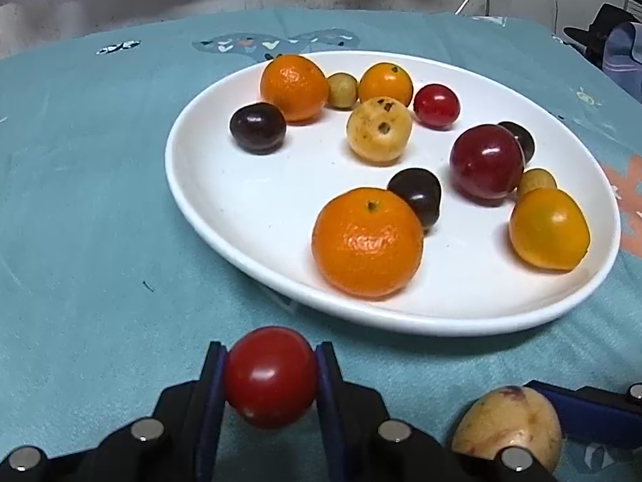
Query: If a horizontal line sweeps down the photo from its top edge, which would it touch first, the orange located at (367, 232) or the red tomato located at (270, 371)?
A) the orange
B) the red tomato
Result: A
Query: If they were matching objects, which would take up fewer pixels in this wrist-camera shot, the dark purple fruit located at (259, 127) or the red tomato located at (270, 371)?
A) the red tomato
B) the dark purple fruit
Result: B
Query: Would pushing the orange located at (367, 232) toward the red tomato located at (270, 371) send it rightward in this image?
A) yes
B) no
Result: B
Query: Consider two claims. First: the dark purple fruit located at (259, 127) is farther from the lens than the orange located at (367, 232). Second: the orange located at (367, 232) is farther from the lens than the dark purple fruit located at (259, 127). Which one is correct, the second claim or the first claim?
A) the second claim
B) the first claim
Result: B
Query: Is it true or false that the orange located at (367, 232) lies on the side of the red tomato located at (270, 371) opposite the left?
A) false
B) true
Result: B
